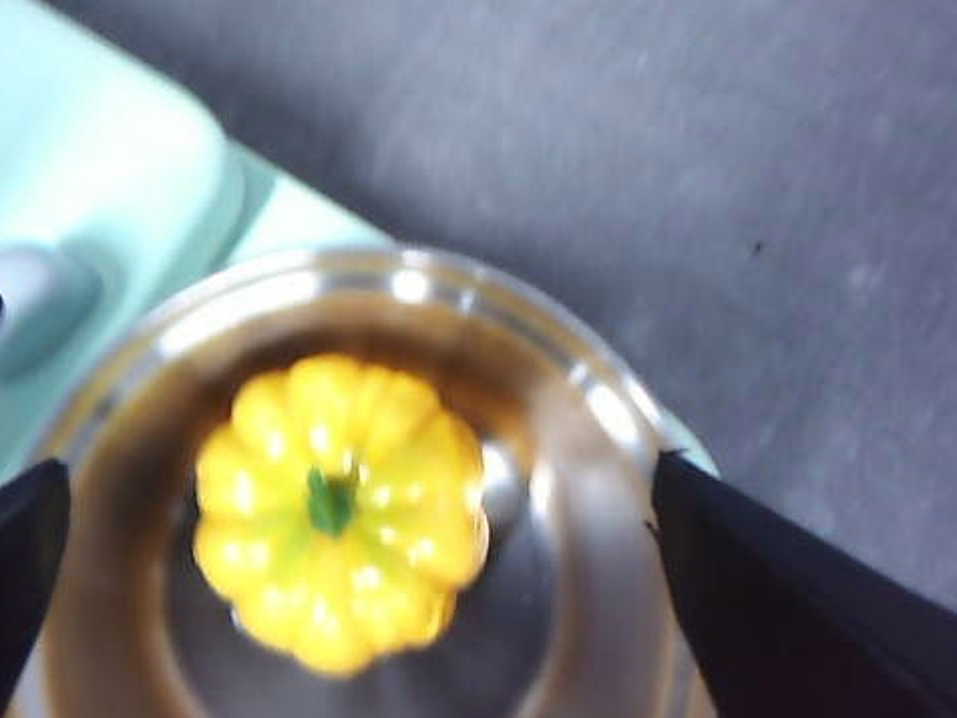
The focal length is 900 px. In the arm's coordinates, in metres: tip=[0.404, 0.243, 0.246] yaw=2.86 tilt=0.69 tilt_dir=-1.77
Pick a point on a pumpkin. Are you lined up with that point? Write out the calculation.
Pumpkin: pixel (336, 511)
Where the gripper would land if lowered vertically: (387, 520)
Offset right in the picture ~ -0.013 m
Offset up in the picture ~ 0.002 m
Picture right, in the arm's axes = (cos(yaw), sin(yaw)) = (cos(2.86), sin(2.86)) = (-0.961, 0.278)
Picture up, in the arm's axes = (-sin(yaw), cos(yaw)) = (-0.278, -0.961)
Move = offset right * picture right + offset up * picture up = -0.013 * (-0.961, 0.278) + 0.002 * (-0.278, -0.961) = (0.012, -0.006) m
New position = tip + move = (0.404, 0.243) + (0.012, -0.006) = (0.416, 0.237) m
Distance to move = sqrt(0.012**2 + (-0.006)**2) = 0.013 m
Lined up (within 0.02 m)? 0.013 < 0.02, so yes
